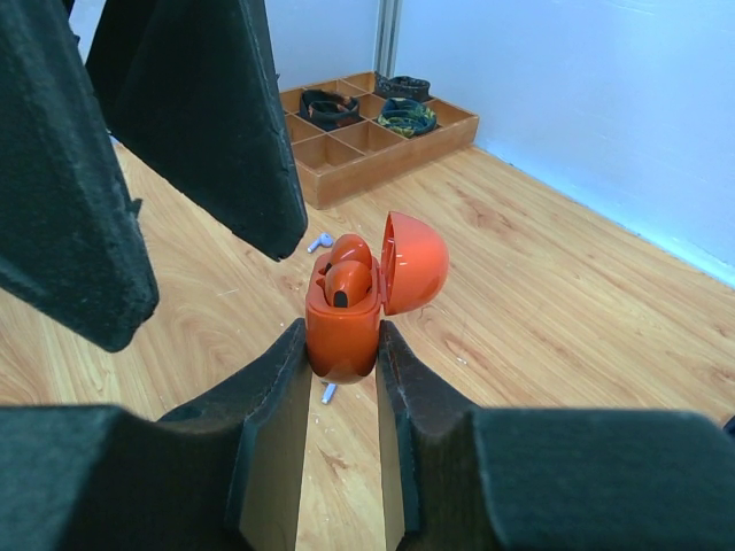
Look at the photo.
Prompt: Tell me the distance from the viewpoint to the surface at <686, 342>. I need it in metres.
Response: about 0.446 metres

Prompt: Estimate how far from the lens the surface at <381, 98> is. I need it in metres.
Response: about 0.756 metres

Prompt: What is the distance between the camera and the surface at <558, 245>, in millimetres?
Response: about 558 millimetres

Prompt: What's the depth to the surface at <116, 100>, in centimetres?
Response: about 11.6 centimetres

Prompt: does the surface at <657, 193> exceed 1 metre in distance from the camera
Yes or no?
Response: no

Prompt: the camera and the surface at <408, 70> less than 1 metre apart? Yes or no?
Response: yes

